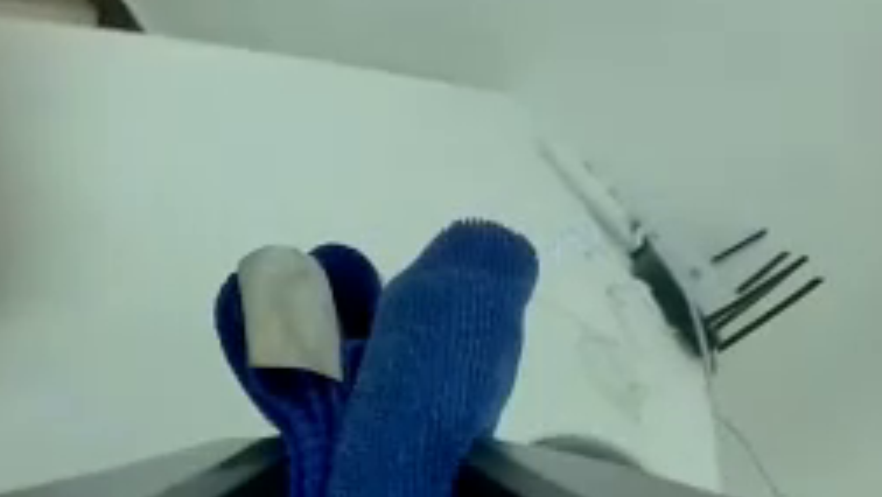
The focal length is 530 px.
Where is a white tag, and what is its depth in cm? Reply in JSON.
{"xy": [285, 313], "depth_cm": 10.4}
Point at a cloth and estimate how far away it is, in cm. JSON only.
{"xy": [404, 425], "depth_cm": 8.6}
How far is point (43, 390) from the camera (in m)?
0.152
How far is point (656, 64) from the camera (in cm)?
91.1
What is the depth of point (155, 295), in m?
0.209
